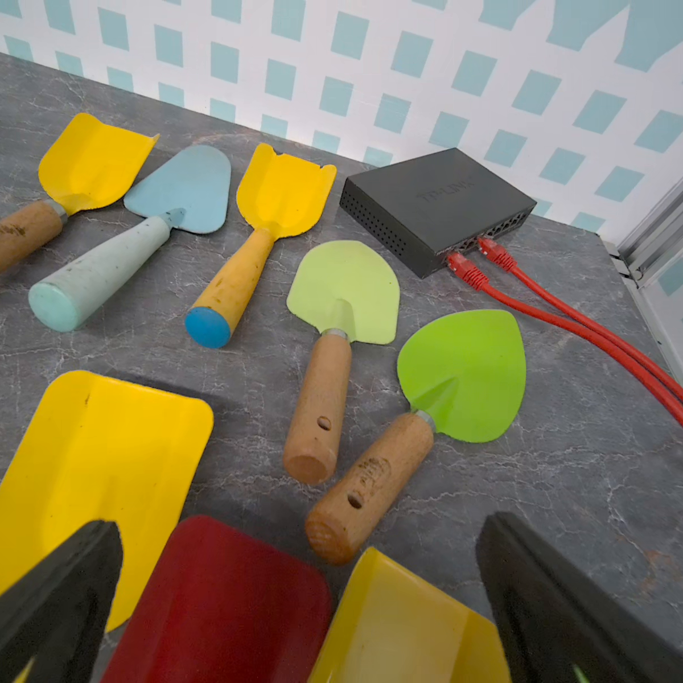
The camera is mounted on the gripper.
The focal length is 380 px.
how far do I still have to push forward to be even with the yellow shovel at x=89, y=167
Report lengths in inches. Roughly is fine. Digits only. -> 10
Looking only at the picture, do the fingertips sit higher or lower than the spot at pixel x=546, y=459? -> lower
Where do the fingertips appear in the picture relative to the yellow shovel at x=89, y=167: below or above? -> below
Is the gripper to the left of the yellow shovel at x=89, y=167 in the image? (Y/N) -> N
